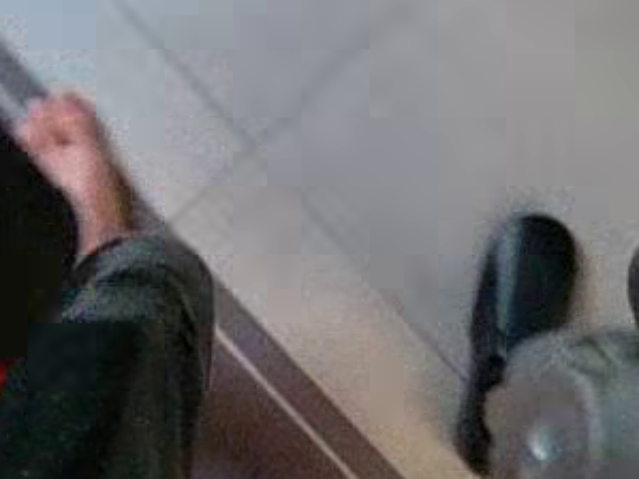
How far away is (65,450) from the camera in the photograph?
0.063 meters

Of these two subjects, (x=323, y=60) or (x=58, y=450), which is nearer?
(x=58, y=450)

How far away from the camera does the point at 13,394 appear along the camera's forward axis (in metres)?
0.070

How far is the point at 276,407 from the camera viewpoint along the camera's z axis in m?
0.686

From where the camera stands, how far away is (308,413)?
68.2cm

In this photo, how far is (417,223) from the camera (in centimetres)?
65.6

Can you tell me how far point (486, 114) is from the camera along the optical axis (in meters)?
0.640

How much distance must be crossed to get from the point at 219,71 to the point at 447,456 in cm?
34.6

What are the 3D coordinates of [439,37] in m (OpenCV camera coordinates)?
(0.090, -0.152, 0.637)

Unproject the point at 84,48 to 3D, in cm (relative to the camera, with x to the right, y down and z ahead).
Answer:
(-18.0, -14.8, 67.1)

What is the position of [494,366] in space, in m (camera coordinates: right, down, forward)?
(0.126, 0.091, 0.616)

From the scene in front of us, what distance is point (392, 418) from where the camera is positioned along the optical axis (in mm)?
672

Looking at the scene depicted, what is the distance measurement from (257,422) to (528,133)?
30.9 cm

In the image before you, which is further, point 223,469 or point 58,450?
point 223,469

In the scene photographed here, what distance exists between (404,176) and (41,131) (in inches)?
10.93

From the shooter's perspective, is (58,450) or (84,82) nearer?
(58,450)

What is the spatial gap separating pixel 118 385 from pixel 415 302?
0.601 metres

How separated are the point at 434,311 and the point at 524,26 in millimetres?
225

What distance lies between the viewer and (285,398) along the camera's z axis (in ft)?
2.242

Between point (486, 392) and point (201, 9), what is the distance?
1.170 ft

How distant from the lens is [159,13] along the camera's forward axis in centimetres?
66.1
